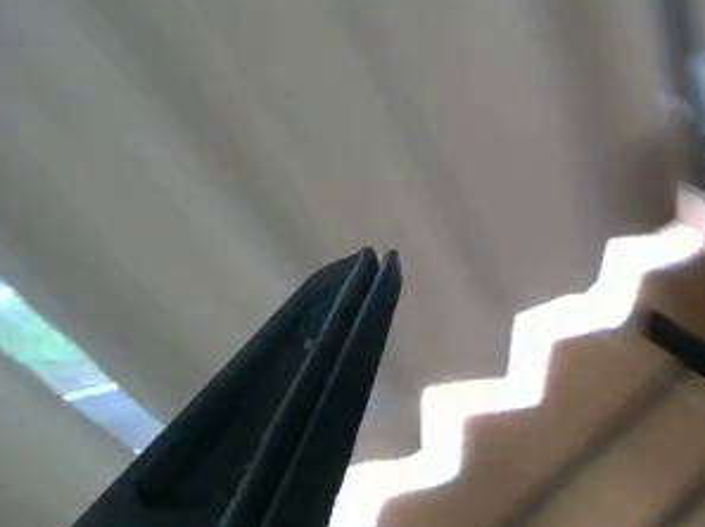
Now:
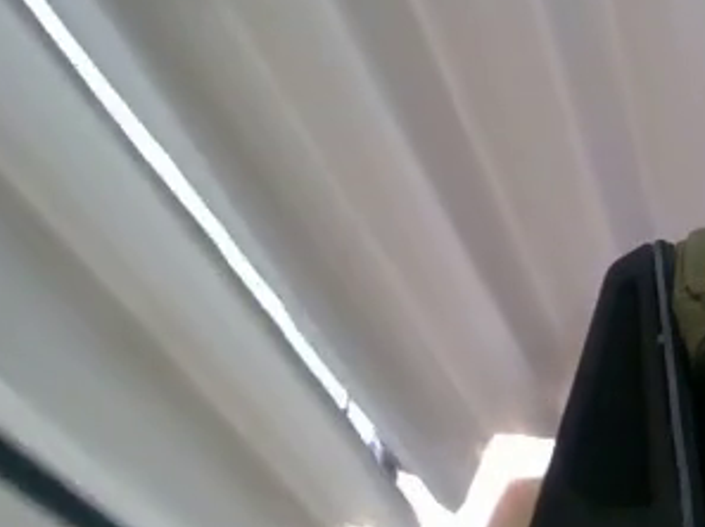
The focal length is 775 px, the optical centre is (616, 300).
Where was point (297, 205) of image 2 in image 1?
[55, 240]
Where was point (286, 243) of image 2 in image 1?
[49, 285]
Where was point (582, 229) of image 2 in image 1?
[396, 222]
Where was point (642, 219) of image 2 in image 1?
[458, 205]
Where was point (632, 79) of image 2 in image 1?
[417, 58]
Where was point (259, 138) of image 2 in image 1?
out of view
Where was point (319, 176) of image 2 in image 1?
[76, 205]
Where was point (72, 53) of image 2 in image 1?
out of view
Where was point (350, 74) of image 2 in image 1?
[85, 81]
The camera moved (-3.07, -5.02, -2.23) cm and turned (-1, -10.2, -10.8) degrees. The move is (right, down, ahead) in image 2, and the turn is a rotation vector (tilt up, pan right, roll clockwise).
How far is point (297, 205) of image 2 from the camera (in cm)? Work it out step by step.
Match in image 1: (55, 240)
Lens distortion: small
Without the rotation = (55, 240) rotated by (1, 10.2, 10.8) degrees = (261, 151)
Parallax in y = 151 − 205 = -54 px
Pixels from centre = 151 − 300 = -149 px
Depth = (focal length × move down − pixels from centre × move ahead) / parallax = (775 × (-5.02) − (-149) × (-2.23)) / (-54) = (-3890.5 − 332.27) / (-54) = -4222.77 / (-54) = 78.2 cm
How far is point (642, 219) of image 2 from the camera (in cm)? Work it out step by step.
Match in image 1: (458, 205)
Lens distortion: small
Without the rotation = (458, 205) rotated by (1, 10.2, 10.8) degrees = (618, 178)
Parallax in y = 178 − 219 = -41 px
Pixels from centre = 178 − 300 = -122 px
Depth = (focal length × move down − pixels from centre × move ahead) / parallax = (775 × (-5.02) − (-122) × (-2.23)) / (-41) = (-3890.5 − 272.06) / (-41) = -4162.56 / (-41) = 101.5 cm
